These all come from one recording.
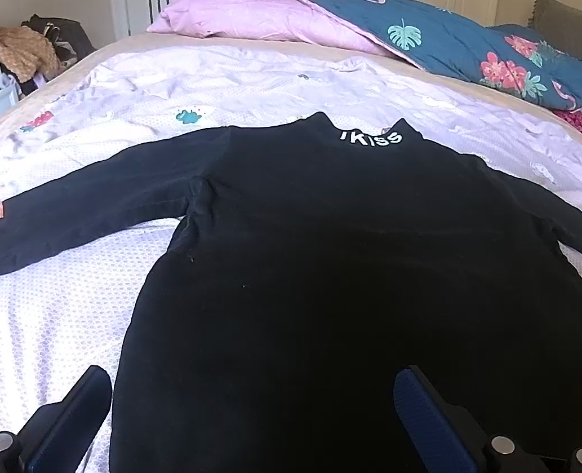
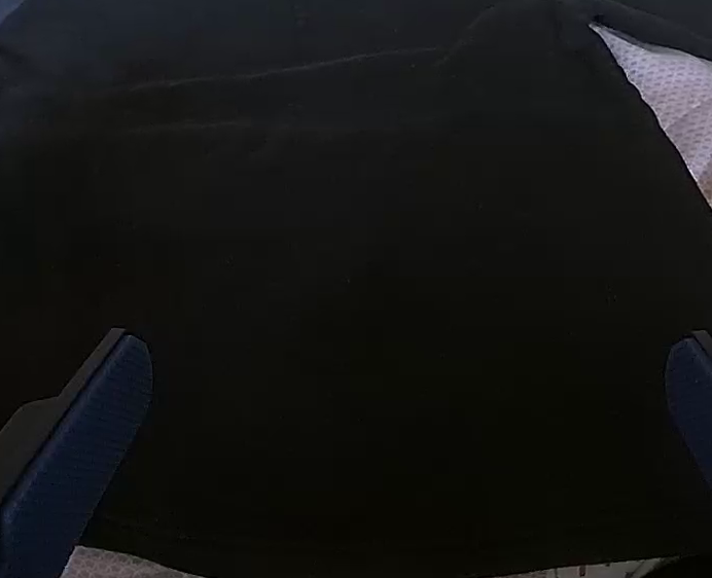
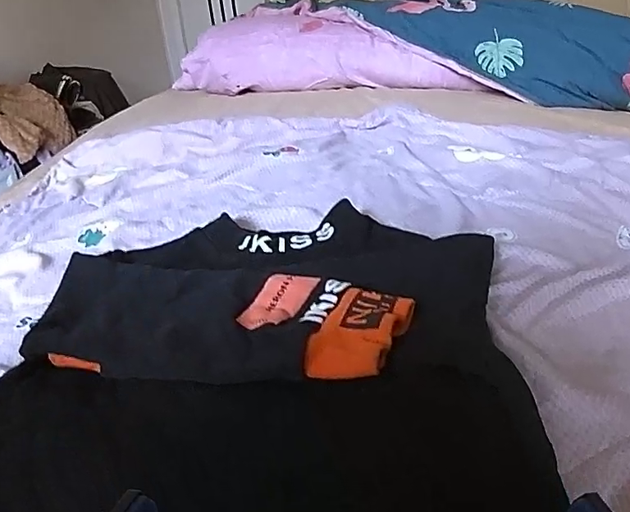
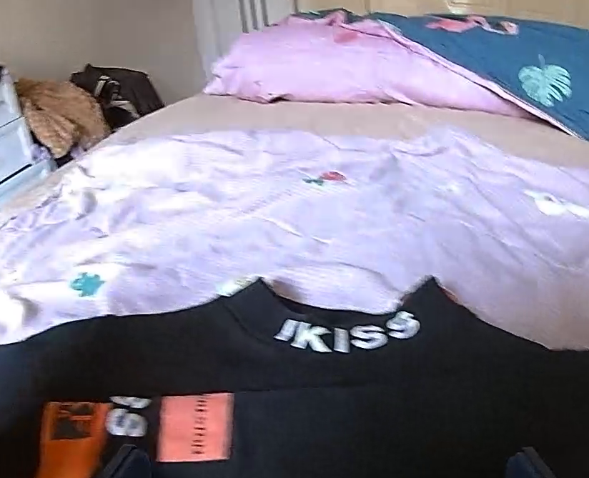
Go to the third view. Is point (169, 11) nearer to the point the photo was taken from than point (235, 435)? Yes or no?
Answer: No
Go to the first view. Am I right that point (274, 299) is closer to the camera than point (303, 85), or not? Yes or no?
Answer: Yes
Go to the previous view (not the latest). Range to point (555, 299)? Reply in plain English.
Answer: It's 36.1 cm away.
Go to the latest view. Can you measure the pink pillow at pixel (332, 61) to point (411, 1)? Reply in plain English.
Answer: Close to 157.8 cm.
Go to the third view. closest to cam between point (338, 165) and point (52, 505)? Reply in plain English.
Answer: Point (52, 505) is the nearer one.
